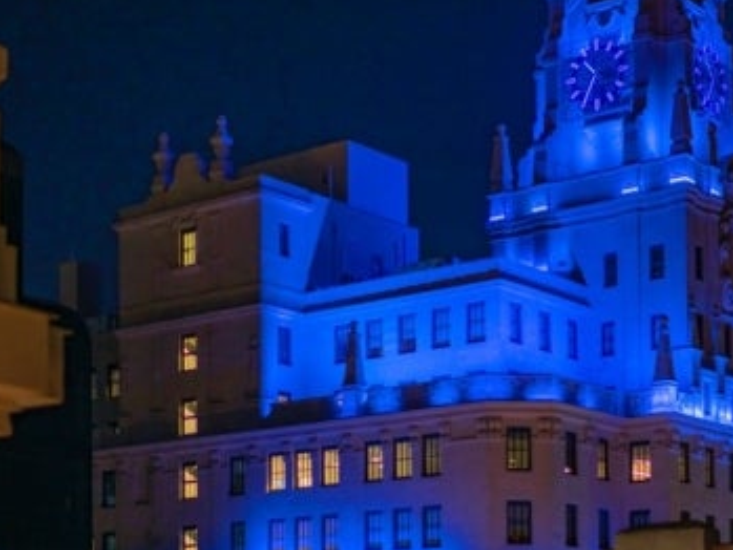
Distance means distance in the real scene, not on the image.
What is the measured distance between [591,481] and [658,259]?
11039 mm

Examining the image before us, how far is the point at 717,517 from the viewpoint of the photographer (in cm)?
7875

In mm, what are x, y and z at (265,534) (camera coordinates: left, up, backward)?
(4614, -11877, -79677)

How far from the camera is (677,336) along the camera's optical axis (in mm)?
78072

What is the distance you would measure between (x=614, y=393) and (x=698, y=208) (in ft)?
30.7

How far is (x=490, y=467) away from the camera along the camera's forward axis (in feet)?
238

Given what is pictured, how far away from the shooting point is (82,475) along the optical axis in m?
24.9

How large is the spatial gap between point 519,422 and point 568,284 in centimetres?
905

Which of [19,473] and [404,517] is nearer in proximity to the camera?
[19,473]

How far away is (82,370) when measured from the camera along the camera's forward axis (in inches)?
1001

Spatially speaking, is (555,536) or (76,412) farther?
(555,536)

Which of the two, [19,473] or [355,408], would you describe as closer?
[19,473]

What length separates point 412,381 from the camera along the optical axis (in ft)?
256

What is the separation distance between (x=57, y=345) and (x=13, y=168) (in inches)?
516

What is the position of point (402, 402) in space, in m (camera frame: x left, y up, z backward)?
(-1.56, -5.57, -76.32)

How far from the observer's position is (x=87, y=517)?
83.4 feet

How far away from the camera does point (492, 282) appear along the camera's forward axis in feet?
248

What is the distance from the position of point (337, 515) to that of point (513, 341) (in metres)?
11.1

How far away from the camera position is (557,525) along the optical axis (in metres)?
73.8

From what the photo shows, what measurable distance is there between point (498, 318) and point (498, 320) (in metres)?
0.09

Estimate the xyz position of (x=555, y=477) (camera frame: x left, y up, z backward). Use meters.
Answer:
(-8.01, -8.59, -73.81)
